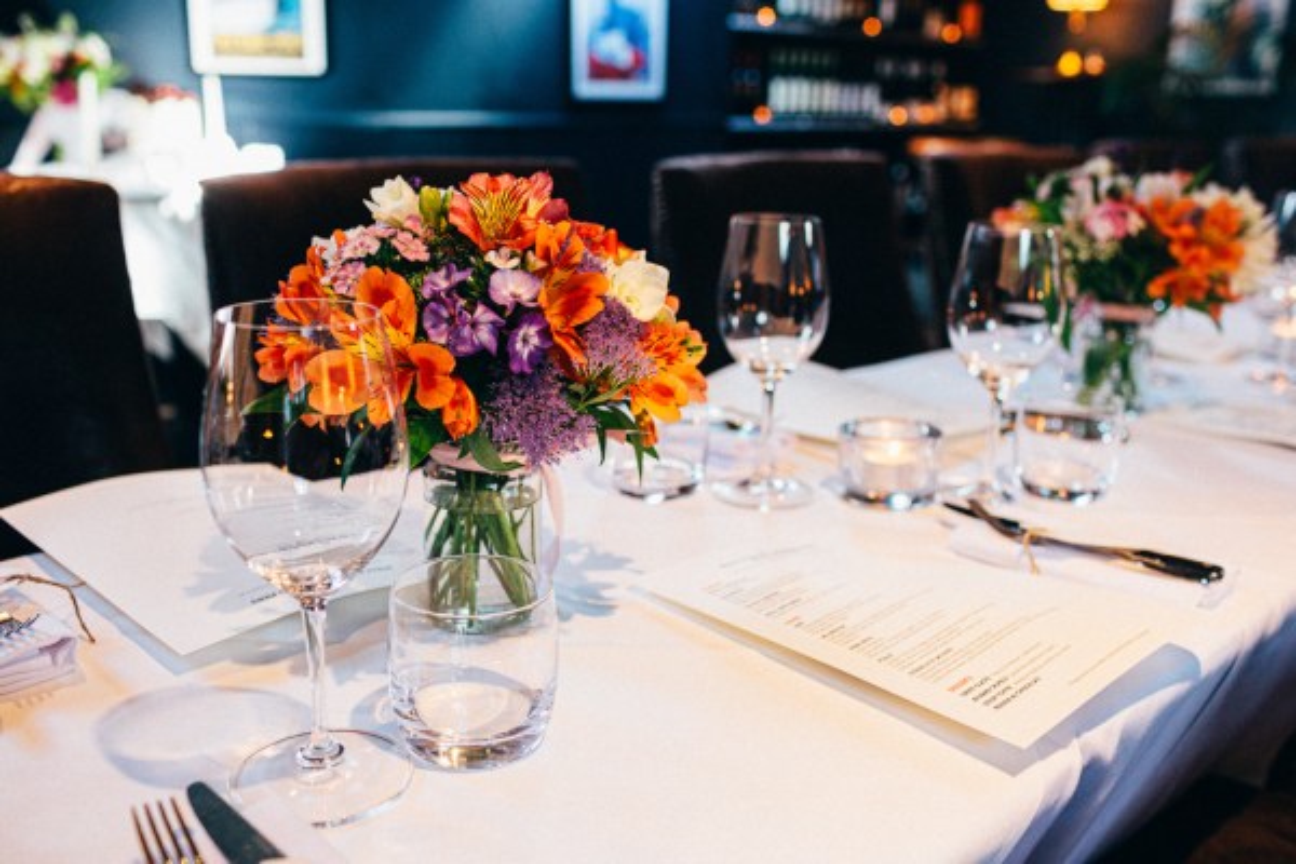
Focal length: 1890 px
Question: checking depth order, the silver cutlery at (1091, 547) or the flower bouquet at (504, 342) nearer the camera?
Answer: the flower bouquet

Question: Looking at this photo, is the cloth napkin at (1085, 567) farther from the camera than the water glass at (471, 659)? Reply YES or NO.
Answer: YES

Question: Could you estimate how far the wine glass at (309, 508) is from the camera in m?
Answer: approximately 0.862 m

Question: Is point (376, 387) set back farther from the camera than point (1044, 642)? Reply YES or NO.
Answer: NO

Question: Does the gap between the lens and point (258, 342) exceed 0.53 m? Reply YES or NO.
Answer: YES

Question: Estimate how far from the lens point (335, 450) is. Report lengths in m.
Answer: approximately 0.851 m

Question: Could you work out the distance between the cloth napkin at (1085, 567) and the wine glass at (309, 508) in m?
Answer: approximately 0.469 m

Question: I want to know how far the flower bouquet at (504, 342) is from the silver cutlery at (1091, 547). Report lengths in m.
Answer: approximately 0.378 m

